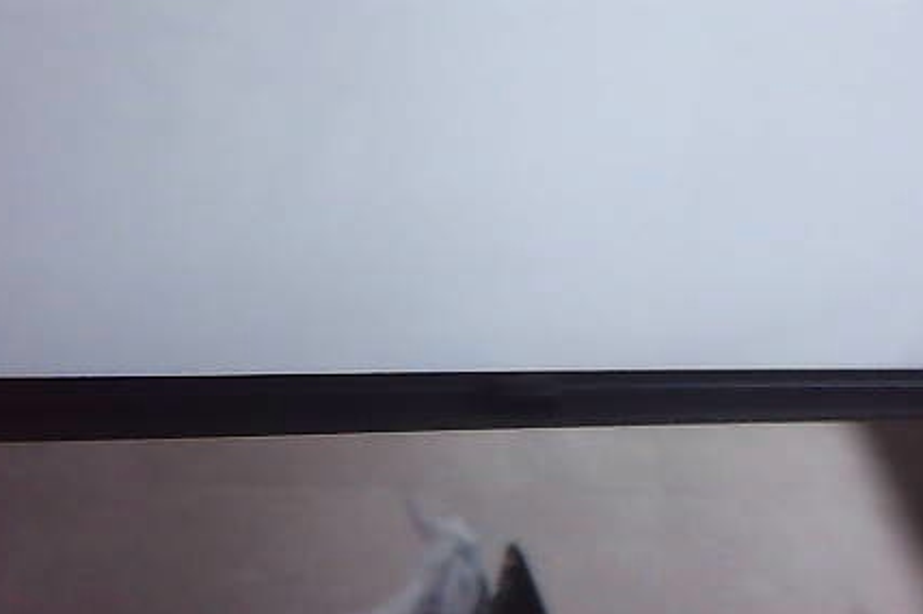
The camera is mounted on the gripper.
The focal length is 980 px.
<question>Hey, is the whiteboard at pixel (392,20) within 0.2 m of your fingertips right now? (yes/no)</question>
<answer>No</answer>
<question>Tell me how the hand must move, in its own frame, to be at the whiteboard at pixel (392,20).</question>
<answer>0.070 m to the left, 0.054 m down and 0.318 m forward</answer>
